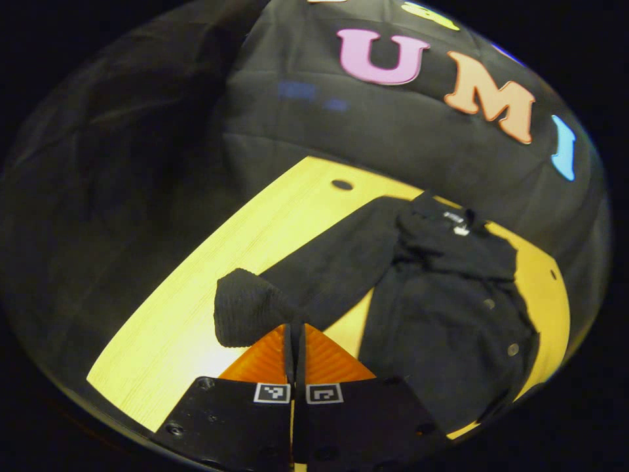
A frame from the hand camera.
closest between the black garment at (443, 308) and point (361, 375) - Point (361, 375)
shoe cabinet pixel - Not in the image
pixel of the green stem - Not in frame
